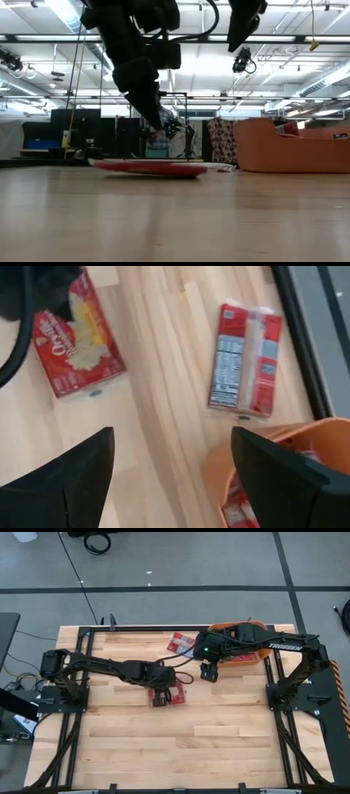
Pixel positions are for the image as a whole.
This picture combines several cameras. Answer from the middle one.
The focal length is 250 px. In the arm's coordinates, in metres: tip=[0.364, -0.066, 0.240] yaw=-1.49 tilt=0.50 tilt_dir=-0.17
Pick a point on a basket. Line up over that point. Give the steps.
Basket: pixel (320, 446)
Where the gripper would land: (137, 428)
Offset right in the image ≈ 0.241 m
Offset up in the image ≈ -0.022 m
Image right, in the arm's axes = (cos(yaw), sin(yaw)) = (cos(-1.49), sin(-1.49)) = (0.081, -0.997)
Image up, in the arm's axes = (-sin(yaw), cos(yaw)) = (0.997, 0.081)
Move = offset right × image right + offset up × image up = 0.241 × (0.081, -0.997) + (-0.022) × (0.997, 0.081) = (-0.002, -0.242) m
New position = tip + move = (0.364, -0.066) + (-0.002, -0.242) = (0.362, -0.308) m
Length of the move = √((-0.002)² + (-0.242)²) = 0.242 m
Lined up to begin with (within 0.02 m)? 0.242 ≥ 0.02, so no
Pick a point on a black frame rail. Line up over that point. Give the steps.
Black frame rail: pixel (298, 341)
Where the gripper would land: (137, 428)
Offset right in the image ≈ 0.256 m
Offset up in the image ≈ 0.140 m
Image right, in the arm's axes = (cos(yaw), sin(yaw)) = (cos(-1.49), sin(-1.49)) = (0.081, -0.997)
Image up, in the arm's axes = (-sin(yaw), cos(yaw)) = (0.997, 0.081)
Move = offset right × image right + offset up × image up = 0.256 × (0.081, -0.997) + 0.140 × (0.997, 0.081) = (0.160, -0.244) m
New position = tip + move = (0.364, -0.066) + (0.160, -0.244) = (0.524, -0.310) m
Length of the move = √(0.160² + (-0.244)²) = 0.292 m
Lined up to begin with (within 0.02 m)? 0.292 ≥ 0.02, so no
